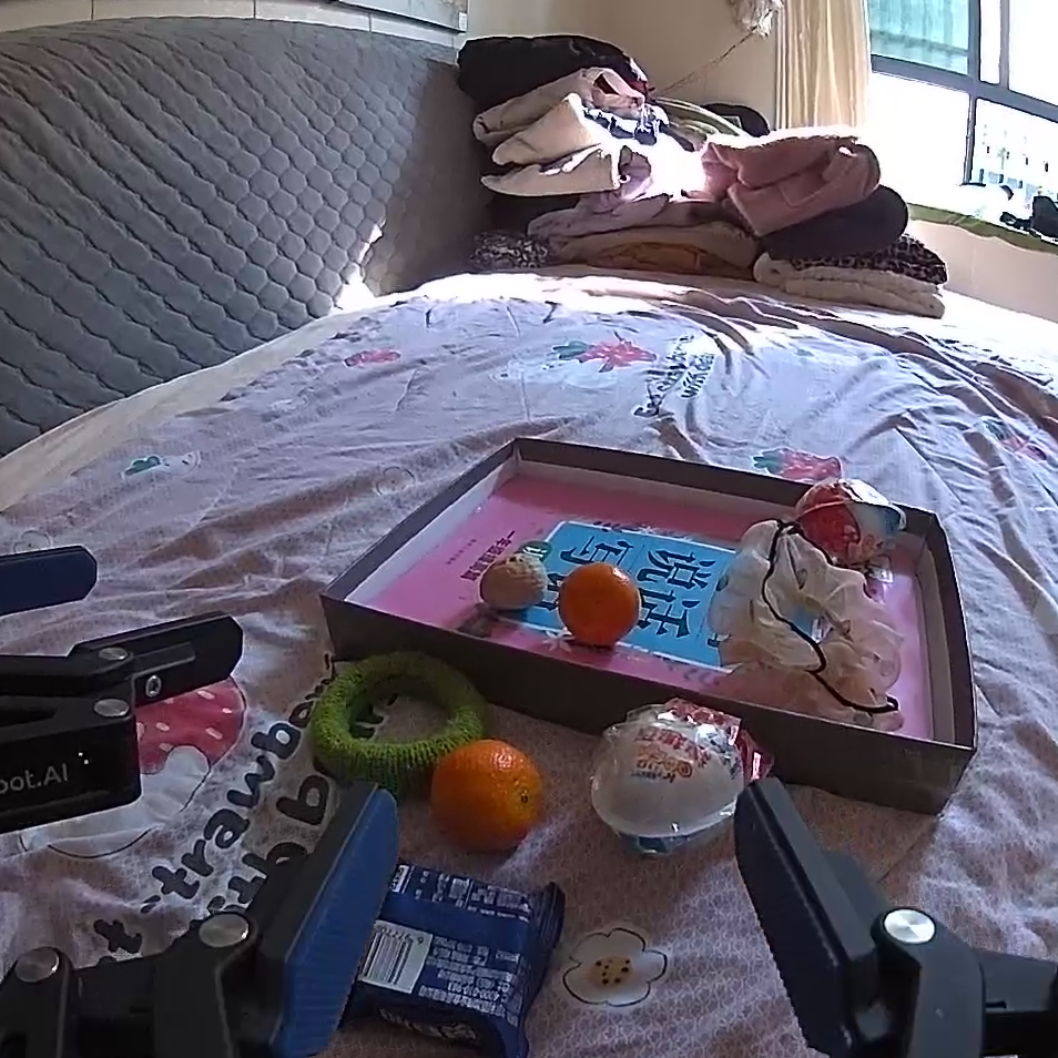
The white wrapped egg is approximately 2 inches in width.
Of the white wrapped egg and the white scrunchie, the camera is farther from the white scrunchie.
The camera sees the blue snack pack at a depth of 7 inches.
